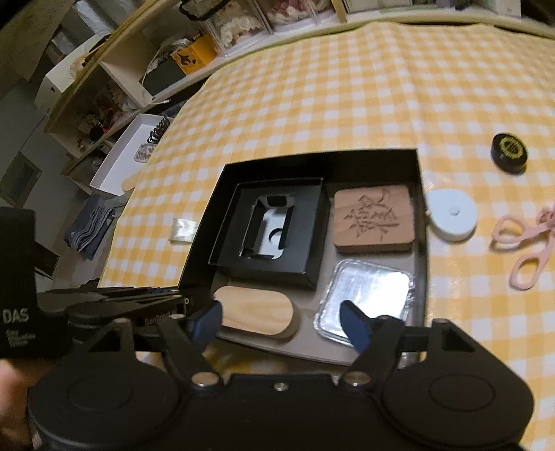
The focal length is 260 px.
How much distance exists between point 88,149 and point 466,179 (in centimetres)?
139.8

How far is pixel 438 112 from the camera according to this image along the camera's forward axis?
0.260 m

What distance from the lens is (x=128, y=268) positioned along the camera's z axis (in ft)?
1.152

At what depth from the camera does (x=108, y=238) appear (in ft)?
2.937

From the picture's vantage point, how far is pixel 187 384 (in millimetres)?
52

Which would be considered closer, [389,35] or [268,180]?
[268,180]

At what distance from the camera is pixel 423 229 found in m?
0.167

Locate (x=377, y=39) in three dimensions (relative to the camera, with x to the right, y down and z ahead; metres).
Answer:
(0.176, -0.378, 0.350)

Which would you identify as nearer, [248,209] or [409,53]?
[248,209]

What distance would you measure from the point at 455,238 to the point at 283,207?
174 mm

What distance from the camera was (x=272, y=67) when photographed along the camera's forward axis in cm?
44.5

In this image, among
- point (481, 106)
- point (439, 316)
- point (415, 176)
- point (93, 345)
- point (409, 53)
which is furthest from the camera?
point (409, 53)

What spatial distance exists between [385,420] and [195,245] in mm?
217

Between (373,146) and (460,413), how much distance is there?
0.291m

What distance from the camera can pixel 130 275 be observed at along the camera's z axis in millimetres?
342

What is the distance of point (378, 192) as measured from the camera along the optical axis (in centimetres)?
23.4

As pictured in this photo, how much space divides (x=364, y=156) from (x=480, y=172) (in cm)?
14.4

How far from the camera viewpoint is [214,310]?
4.87 inches

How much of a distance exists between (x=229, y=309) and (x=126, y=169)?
2.178 feet

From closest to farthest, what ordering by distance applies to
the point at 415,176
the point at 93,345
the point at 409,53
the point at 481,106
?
the point at 93,345 → the point at 415,176 → the point at 481,106 → the point at 409,53

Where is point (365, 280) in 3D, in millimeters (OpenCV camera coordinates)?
(70, 34, 213)

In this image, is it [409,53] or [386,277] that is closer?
[386,277]

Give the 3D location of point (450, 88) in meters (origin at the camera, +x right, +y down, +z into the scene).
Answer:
(0.240, -0.218, 0.264)
